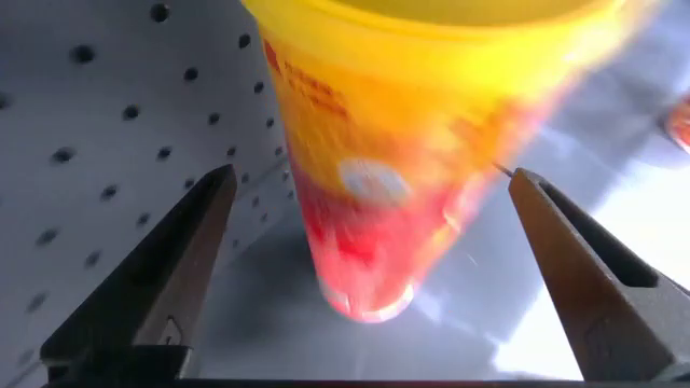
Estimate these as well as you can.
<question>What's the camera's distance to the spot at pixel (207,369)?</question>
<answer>0.206 m</answer>
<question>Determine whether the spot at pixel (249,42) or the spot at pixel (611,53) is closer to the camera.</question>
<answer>The spot at pixel (249,42)</answer>
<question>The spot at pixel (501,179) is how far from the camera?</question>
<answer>0.276 m</answer>
